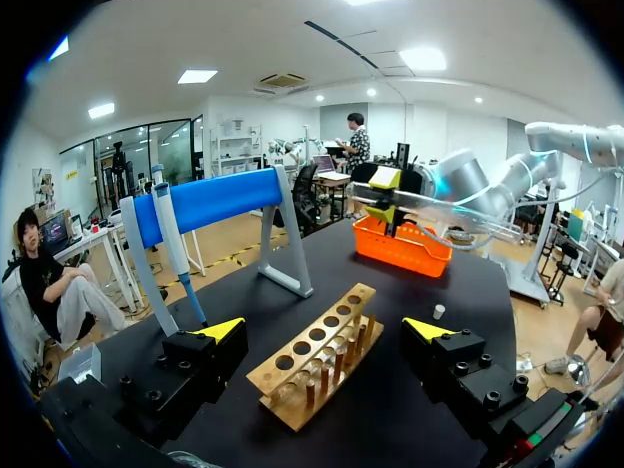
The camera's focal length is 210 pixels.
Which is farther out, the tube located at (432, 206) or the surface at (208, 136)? the surface at (208, 136)
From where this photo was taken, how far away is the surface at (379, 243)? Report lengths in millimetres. approximately 568 mm
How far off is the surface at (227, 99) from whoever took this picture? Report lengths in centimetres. approximately 384.7 cm
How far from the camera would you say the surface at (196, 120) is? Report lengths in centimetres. approximately 439.3 cm
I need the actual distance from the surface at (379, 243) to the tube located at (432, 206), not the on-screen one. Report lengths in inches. approximately 15.4 in
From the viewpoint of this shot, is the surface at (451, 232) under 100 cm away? no
